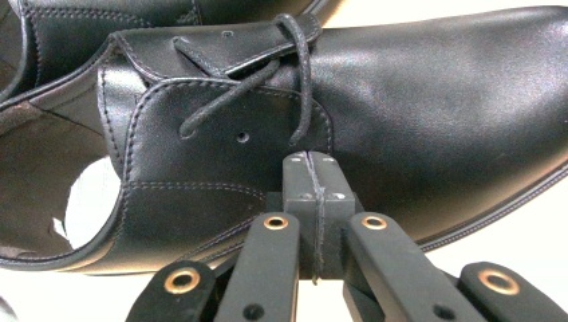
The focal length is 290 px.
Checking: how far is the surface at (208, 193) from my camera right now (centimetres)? about 10.4 cm
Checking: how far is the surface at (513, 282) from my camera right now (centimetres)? about 5.6 cm
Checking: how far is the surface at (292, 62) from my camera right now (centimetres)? about 10.0 cm
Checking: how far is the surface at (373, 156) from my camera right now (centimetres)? about 10.9 cm
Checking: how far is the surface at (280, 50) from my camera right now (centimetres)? about 9.6 cm
